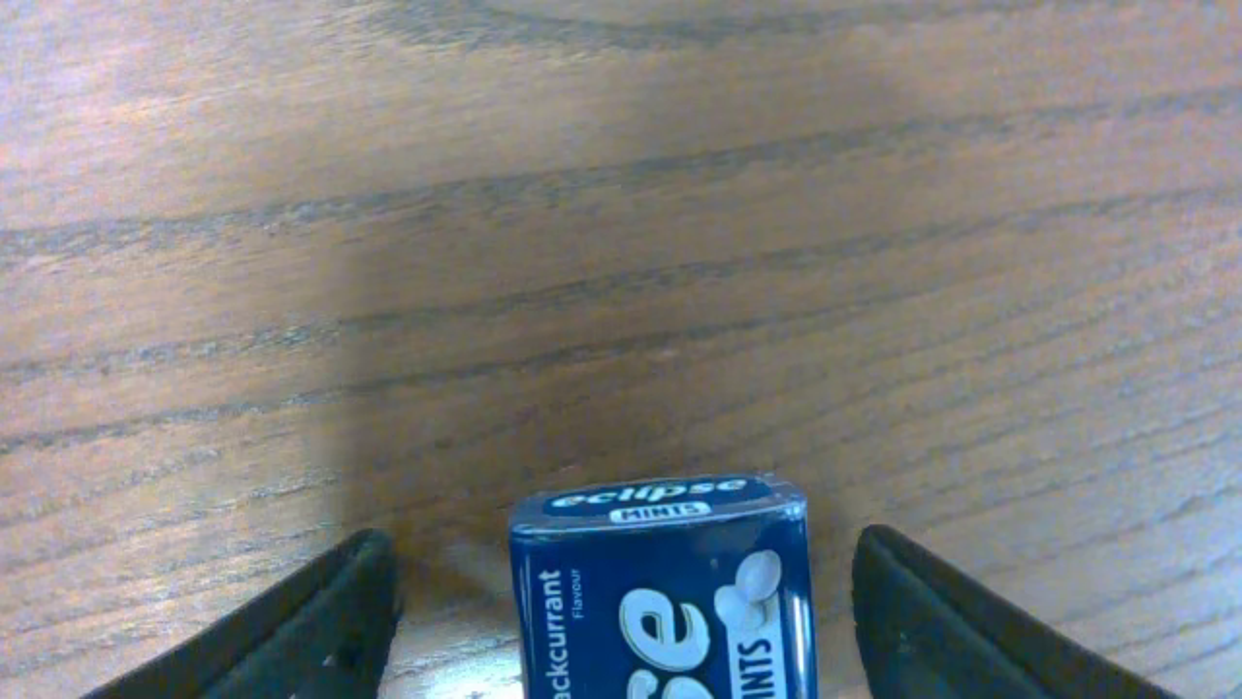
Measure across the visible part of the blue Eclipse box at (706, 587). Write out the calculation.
True span ≈ 3.7 cm
Endpoints: (515, 587), (810, 587)
Span in the image = 810 − 515 = 295 px
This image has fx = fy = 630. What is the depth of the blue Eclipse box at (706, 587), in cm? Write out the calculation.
Distance from the camera = focal length × true span / span in the image = 630 × 3.7 / 295 = 7.9 cm
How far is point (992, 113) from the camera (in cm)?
10.6
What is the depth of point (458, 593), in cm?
10.0
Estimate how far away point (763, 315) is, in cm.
10.3
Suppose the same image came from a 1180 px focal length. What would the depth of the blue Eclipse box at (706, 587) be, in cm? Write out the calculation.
Distance from the camera = focal length × true span / span in the image = 1180 × 3.7 / 295 = 14.8 cm
